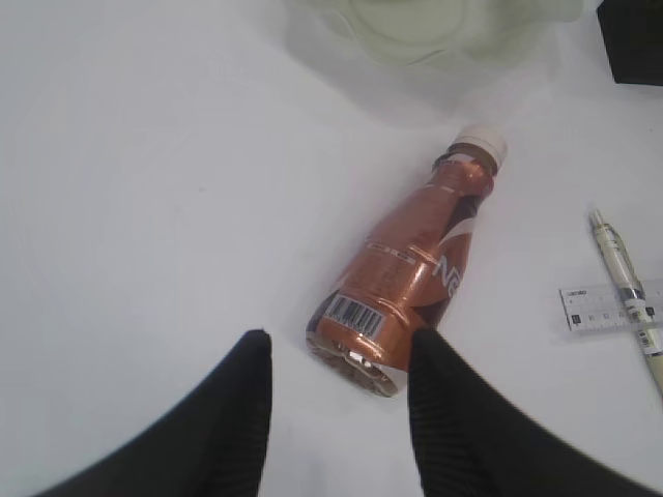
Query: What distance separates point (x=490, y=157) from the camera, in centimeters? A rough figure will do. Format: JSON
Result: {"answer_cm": 29}
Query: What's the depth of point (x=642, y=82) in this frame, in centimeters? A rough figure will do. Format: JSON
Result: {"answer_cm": 38}
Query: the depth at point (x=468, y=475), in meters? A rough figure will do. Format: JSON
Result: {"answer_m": 0.07}
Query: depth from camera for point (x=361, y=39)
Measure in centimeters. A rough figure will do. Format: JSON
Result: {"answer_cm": 36}
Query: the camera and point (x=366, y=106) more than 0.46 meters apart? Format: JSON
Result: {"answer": false}
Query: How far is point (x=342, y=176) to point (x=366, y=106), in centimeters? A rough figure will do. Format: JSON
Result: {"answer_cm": 6}
